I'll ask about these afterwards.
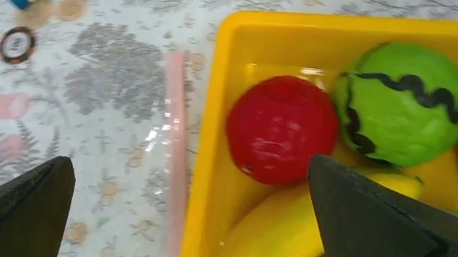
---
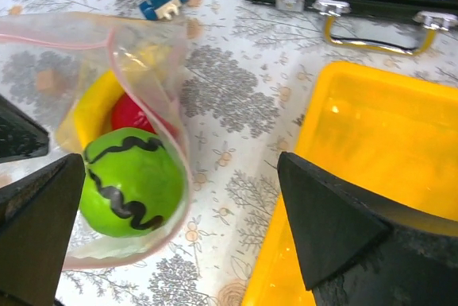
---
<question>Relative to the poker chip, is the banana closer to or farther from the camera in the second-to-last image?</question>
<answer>closer</answer>
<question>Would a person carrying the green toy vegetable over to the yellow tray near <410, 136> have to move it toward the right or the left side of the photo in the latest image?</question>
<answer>right</answer>
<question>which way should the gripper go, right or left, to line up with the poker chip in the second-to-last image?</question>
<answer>left</answer>
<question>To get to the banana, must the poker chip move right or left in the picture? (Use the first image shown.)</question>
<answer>right</answer>
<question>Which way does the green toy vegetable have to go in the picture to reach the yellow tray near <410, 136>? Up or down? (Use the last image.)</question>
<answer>up</answer>
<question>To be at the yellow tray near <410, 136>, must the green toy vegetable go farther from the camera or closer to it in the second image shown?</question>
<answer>farther</answer>
